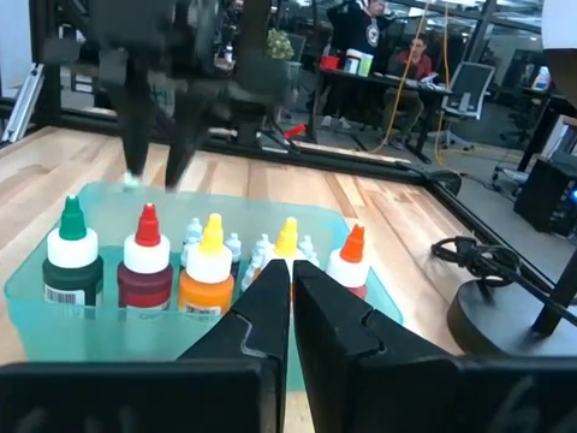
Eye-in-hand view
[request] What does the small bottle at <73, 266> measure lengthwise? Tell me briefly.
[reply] 6.0 centimetres end to end.
